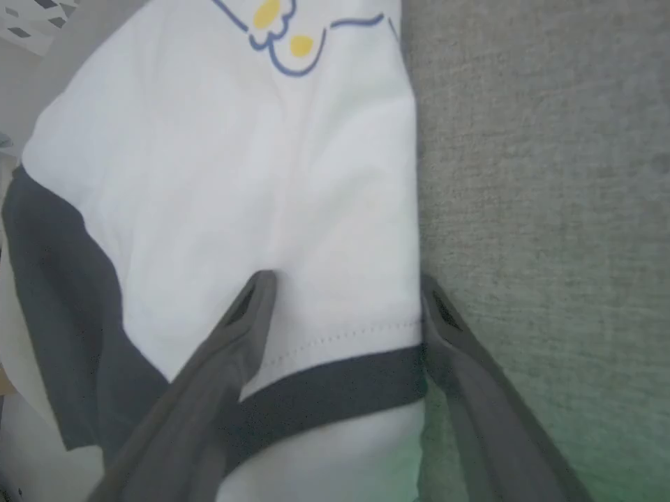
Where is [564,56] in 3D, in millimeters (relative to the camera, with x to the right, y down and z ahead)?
(56, -48, 83)

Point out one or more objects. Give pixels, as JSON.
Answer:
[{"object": "white cloth", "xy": [232, 161]}]

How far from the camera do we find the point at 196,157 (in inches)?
5.80

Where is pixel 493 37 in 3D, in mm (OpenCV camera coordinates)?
(41, -56, 89)

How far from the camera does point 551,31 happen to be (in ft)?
0.277

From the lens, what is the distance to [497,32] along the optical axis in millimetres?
89

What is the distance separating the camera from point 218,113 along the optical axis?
0.473 ft

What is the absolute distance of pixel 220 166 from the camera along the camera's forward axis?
0.142 m

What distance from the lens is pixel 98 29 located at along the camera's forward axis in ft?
0.804

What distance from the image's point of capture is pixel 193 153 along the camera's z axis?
0.486 feet

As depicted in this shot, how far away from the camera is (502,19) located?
0.294 ft
